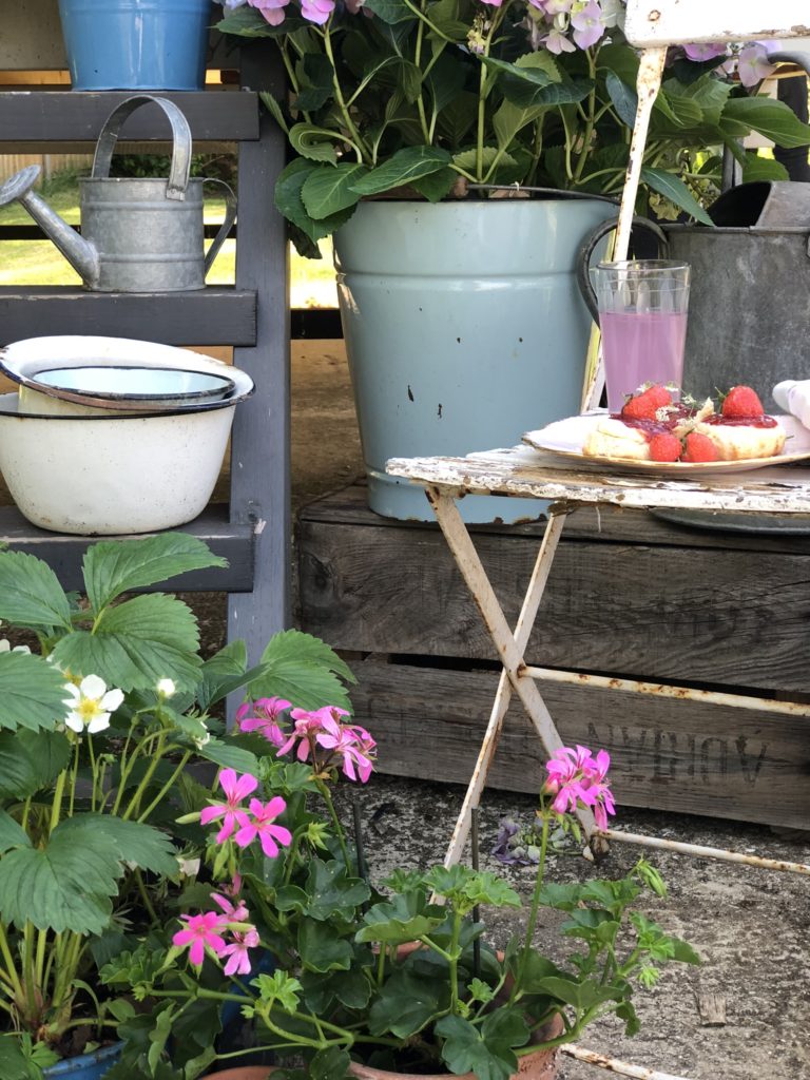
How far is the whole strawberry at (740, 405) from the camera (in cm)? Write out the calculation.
Edges: (721, 408), (764, 408)
Actual size ≈ 4.2 cm
Apparent size = 764 - 721 = 43 px
Focal length ≈ 1360 px
Distance = focal length · actual size / apparent size = 1360 · 4.2 / 43 = 132.8 cm
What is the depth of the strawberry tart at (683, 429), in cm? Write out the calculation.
Edges: (589, 430), (787, 433)
Actual size ≈ 18.9 cm
Apparent size = √((787 - 589)² + (433 - 430)²) = 198 px
Distance = focal length · actual size / apparent size = 1360 · 18.9 / 198 = 129.8 cm
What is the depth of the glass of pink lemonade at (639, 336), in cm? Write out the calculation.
Edges: (600, 265), (619, 412)
Actual size ≈ 16.5 cm
Apparent size = √((619 - 600)² + (412 - 265)²) = 148 px
Distance = focal length · actual size / apparent size = 1360 · 16.5 / 148 = 151.6 cm
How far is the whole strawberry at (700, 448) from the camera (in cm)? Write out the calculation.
Edges: (682, 453), (719, 453)
Actual size ≈ 3.5 cm
Apparent size = 719 - 682 = 37 px
Distance = focal length · actual size / apparent size = 1360 · 3.5 / 37 = 128.6 cm
